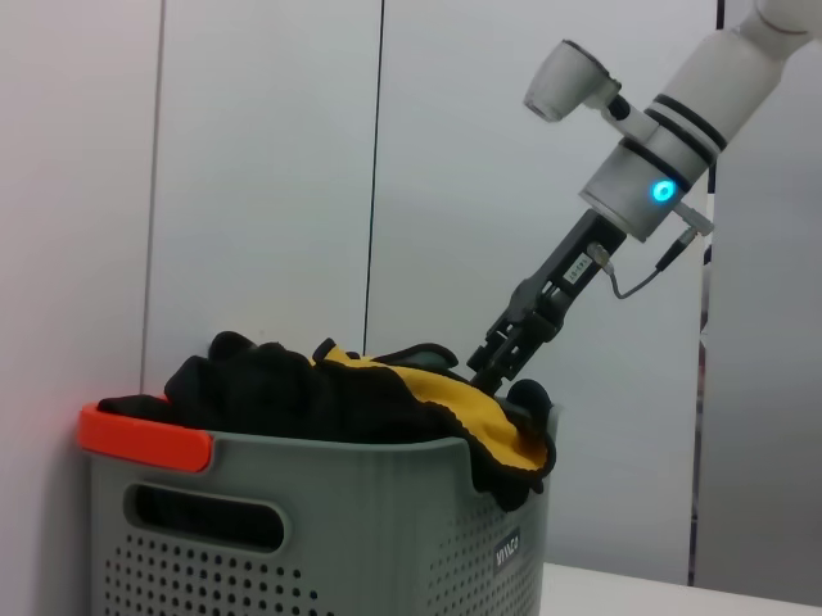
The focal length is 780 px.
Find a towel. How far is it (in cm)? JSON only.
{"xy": [475, 416], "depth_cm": 51.5}
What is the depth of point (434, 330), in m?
0.95
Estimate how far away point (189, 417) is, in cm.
48.9
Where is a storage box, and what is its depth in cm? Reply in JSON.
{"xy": [361, 540], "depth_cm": 42.0}
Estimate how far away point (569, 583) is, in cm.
80.1
